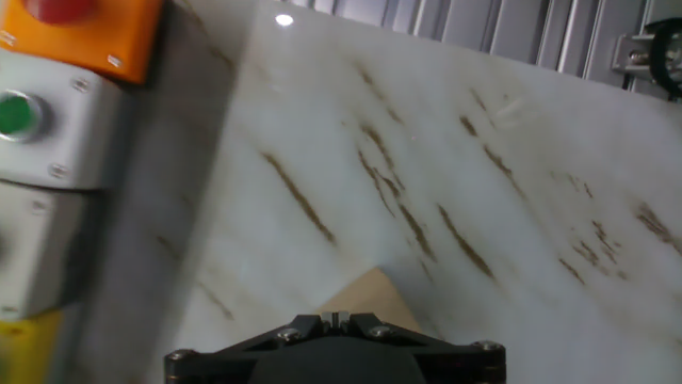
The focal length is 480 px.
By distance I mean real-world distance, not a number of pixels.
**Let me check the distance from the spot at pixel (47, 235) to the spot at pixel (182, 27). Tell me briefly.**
The distance is about 175 millimetres.

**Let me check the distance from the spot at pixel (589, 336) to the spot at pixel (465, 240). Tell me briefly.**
The distance is about 125 millimetres.

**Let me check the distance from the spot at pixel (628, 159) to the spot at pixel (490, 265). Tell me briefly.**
The distance is about 140 millimetres.

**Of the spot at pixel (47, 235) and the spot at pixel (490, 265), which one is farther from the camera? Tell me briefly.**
That's the spot at pixel (490, 265).

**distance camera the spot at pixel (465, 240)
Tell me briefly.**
372 millimetres from the camera.

